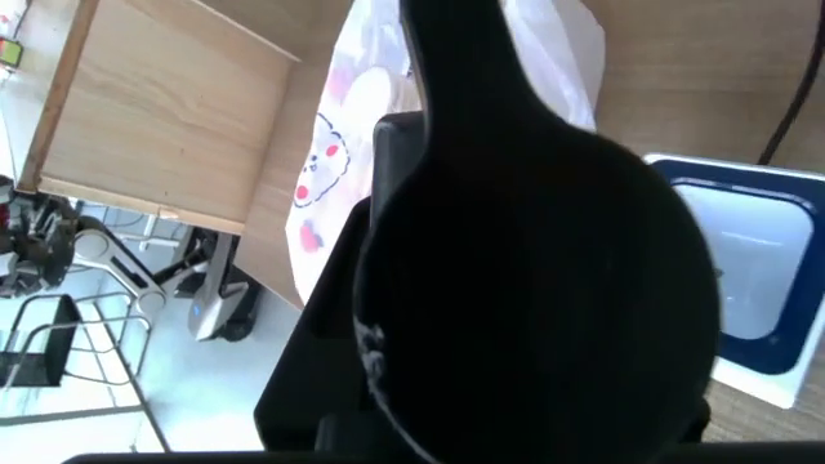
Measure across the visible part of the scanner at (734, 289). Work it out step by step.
Physical span ~ 10.2 cm
Edge pixels: (734, 164), (734, 387)
Span in the image = 387 - 164 = 223 px
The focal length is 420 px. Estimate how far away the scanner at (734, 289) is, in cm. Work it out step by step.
Distance = focal length * physical span / span in the image = 420 * 10.2 / 223 = 19.2 cm
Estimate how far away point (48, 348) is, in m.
2.399
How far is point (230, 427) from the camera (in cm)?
177.6
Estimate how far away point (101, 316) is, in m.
2.890
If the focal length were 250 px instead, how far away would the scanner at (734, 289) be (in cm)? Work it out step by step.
Distance = focal length * physical span / span in the image = 250 * 10.2 / 223 = 11.4 cm
